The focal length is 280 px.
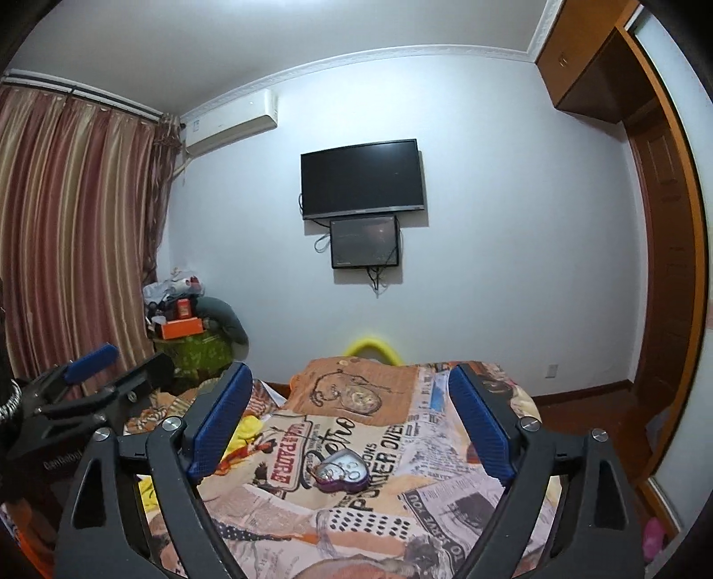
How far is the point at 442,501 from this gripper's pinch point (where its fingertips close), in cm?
42.0

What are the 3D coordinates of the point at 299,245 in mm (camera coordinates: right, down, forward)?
(-308, -317, 1734)

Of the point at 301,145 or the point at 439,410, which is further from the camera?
the point at 301,145

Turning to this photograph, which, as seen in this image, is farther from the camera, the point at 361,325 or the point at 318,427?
the point at 361,325

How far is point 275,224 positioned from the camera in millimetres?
1763

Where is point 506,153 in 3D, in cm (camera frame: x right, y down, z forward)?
(98.4, -87.0, 133.1)

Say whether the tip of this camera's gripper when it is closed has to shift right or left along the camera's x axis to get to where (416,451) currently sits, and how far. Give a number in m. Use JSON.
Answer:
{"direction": "right", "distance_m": 0.145}

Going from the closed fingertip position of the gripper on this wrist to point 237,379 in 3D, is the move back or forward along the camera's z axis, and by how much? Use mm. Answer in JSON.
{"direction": "back", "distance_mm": 18}

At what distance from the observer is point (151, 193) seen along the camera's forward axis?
173.0 centimetres

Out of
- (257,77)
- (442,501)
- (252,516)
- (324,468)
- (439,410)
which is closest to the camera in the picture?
(252,516)

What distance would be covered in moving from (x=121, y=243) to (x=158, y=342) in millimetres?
770

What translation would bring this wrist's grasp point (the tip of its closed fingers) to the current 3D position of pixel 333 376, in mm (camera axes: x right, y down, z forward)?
(-49, 239, 772)

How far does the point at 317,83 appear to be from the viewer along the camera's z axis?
61.62 inches

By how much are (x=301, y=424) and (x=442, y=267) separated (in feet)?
3.934

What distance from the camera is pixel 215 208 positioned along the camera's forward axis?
6.169ft

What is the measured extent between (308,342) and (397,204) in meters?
1.035

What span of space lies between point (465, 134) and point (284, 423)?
176.1 centimetres

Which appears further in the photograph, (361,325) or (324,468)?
(361,325)

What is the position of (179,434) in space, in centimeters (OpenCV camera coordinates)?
(-6.0, 5.0, 7.6)

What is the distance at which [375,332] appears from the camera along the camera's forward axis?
167.7cm

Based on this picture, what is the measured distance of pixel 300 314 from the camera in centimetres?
178.8

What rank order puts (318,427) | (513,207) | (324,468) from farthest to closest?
1. (513,207)
2. (318,427)
3. (324,468)

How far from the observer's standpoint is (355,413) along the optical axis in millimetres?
742

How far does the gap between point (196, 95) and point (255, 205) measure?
1.229 m

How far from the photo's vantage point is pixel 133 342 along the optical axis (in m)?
1.486

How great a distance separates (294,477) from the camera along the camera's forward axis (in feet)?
1.490

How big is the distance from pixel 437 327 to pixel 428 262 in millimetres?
384
